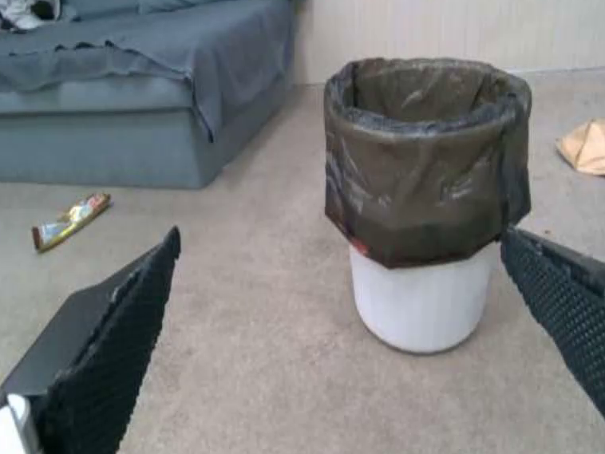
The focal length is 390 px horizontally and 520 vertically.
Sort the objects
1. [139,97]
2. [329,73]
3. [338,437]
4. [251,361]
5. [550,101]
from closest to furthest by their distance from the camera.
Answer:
[338,437] < [251,361] < [139,97] < [550,101] < [329,73]

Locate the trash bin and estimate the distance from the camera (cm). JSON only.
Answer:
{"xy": [425, 202], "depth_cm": 46.1}

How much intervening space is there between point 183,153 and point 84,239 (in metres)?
0.28

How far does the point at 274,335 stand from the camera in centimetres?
60.4

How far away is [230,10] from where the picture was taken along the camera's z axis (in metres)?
1.25

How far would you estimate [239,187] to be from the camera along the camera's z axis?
1040 millimetres

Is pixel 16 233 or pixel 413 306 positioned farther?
pixel 16 233

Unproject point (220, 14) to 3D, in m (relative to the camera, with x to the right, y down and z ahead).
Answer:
(-0.249, -0.485, 1.200)

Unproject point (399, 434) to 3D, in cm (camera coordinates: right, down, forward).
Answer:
(11.2, 17.9, 45.1)

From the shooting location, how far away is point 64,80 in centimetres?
103.1

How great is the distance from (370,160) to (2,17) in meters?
1.90

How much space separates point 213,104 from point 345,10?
0.83m

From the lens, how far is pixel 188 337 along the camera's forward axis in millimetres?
617

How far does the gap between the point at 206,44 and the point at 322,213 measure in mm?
420

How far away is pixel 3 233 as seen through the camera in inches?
38.64

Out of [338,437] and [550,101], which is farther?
[550,101]

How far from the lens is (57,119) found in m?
1.11

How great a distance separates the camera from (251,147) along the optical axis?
1239 mm
